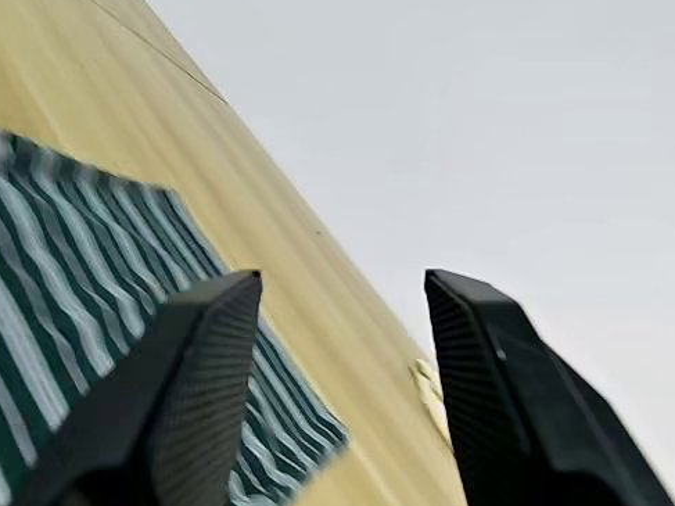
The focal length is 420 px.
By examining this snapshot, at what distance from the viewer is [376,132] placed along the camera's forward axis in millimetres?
675

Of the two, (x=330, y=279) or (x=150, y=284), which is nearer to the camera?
(x=150, y=284)

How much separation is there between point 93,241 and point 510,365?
255 mm

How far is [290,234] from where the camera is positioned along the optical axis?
61.5 centimetres

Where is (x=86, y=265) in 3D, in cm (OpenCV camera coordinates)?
(-14.5, 0.7, 23.2)

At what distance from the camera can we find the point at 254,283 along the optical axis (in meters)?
0.091

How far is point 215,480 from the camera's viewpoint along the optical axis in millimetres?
73

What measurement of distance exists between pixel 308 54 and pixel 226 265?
46.1 cm

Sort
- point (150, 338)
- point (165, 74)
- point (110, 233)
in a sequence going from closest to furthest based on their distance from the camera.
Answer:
point (150, 338) → point (110, 233) → point (165, 74)

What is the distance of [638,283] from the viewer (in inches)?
23.82

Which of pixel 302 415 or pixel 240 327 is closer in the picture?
pixel 240 327

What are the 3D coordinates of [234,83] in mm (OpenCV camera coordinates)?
(-181, -299, 728)

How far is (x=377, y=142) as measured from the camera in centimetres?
67.5

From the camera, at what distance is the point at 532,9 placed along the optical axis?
0.618 m

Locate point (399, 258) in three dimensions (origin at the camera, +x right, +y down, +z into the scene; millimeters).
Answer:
(97, 9, 671)

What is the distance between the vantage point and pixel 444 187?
65.2cm

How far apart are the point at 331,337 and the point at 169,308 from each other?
431 mm

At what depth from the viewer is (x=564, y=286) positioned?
622mm

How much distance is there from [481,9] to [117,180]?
583 millimetres

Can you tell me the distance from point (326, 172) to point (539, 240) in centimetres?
33.3

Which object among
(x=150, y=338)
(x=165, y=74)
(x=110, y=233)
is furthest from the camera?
(x=165, y=74)

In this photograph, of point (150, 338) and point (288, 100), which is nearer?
point (150, 338)

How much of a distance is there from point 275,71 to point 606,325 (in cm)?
63.2
